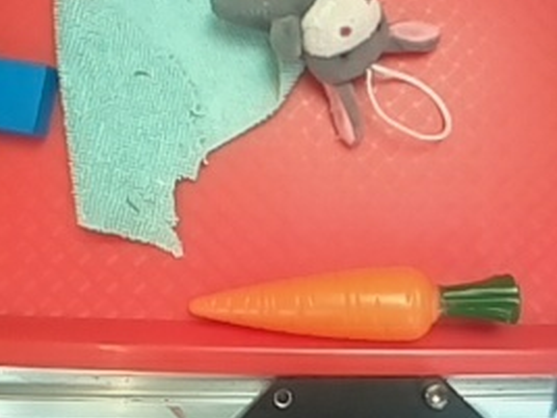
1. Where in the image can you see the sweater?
No sweater in view.
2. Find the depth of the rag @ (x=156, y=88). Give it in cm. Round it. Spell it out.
Twenty-eight centimetres.
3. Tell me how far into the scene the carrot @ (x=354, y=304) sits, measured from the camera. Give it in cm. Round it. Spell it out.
Twenty-six centimetres.
